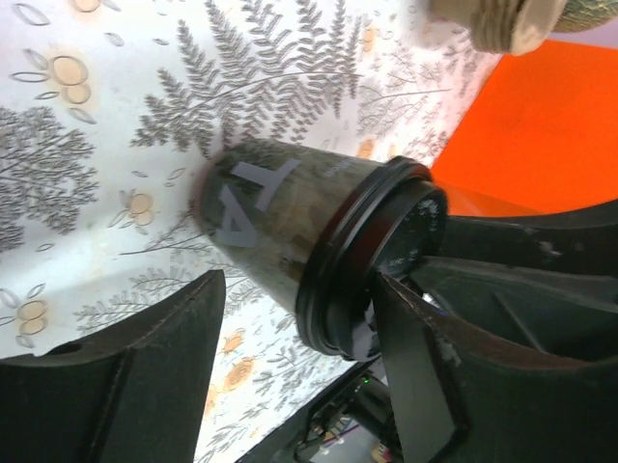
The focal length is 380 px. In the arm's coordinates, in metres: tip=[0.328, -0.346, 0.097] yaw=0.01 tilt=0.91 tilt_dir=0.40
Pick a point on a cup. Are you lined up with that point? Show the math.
Cup: at (274, 216)
Spot straight below the gripper: (298, 280)
Error right in the picture ≈ 0.008 m (measured parallel to the ground, though from here the point appears left of the landing spot)
Error up in the picture ≈ 0.018 m
Picture right, in the arm's axes = (cos(yaw), sin(yaw)) = (cos(0.01), sin(0.01)) = (1.000, 0.010)
Picture up, in the arm's axes = (-sin(yaw), cos(yaw)) = (-0.010, 1.000)
Move = error right × picture right + error up × picture up = 0.008 × (1.000, 0.010) + 0.018 × (-0.010, 1.000) = (0.008, 0.018) m
Target = tip + move = (0.328, -0.346) + (0.008, 0.018) = (0.336, -0.328) m
Length of the move = √(0.008² + 0.018²) = 0.01970 m
Lined up (within 0.02 m)? 0.01970 < 0.02, so yes
